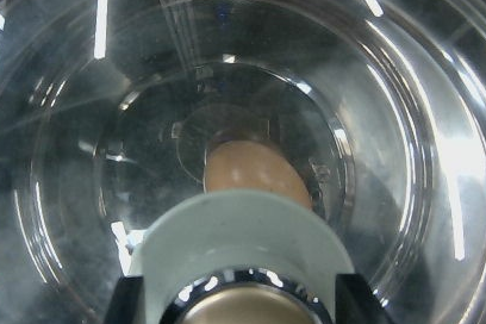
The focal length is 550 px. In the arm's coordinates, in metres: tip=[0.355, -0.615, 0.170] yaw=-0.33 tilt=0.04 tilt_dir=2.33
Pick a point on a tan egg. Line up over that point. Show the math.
Tan egg: pixel (237, 163)
Spot straight below the gripper: (238, 304)
Offset right in the image ≈ 0.003 m
Offset up in the image ≈ 0.020 m
Image right, in the arm's axes = (cos(yaw), sin(yaw)) = (cos(-0.33), sin(-0.33)) = (0.946, -0.324)
Image up, in the arm's axes = (-sin(yaw), cos(yaw)) = (0.324, 0.946)
Move = offset right × image right + offset up × image up = 0.003 × (0.946, -0.324) + 0.020 × (0.324, 0.946) = (0.009, 0.018) m
Goal = tip + move = (0.355, -0.615) + (0.009, 0.018) = (0.364, -0.597) m
Length of the move = √(0.009² + 0.018²) = 0.02012 m
Lined up before the move (within 0.02 m)? 0.02012 ≥ 0.02, so no
